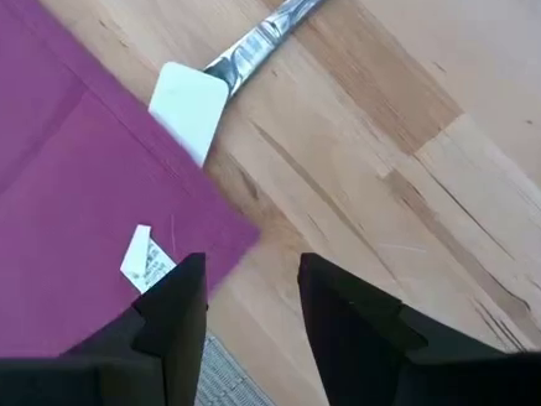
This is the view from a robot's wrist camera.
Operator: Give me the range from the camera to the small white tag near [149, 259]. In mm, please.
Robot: 197
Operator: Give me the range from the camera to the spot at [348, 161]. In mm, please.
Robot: 190
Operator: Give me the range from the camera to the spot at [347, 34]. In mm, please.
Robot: 187
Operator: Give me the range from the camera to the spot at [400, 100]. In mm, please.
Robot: 187
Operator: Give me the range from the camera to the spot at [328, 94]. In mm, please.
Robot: 189
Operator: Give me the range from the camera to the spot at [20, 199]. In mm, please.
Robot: 200
